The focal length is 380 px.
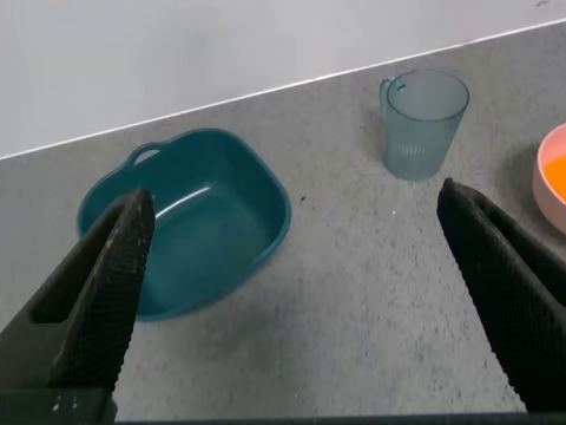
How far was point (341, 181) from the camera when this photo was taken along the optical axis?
1.623 ft

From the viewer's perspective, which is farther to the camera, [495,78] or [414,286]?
[495,78]

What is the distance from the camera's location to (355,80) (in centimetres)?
59.5

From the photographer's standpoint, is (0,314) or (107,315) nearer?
(107,315)

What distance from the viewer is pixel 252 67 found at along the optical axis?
22.65 inches

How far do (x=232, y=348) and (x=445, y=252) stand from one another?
25.2 centimetres

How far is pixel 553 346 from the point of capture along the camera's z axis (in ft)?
0.247

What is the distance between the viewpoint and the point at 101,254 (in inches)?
3.37

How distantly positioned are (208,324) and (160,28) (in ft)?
1.273

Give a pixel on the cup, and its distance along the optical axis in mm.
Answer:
[425,124], 393 mm

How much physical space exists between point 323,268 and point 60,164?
17.62 inches

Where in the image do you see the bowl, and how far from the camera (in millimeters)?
[558,207], 368 millimeters

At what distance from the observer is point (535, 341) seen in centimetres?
8.0

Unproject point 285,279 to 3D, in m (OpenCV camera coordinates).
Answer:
(0.003, 0.075, 0.431)

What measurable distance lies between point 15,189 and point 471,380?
2.138 ft

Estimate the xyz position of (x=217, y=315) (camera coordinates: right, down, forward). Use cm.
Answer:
(-7.2, 11.4, 41.7)

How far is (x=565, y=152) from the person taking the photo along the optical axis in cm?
42.4

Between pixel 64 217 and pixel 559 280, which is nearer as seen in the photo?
pixel 559 280

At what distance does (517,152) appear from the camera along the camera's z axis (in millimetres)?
482
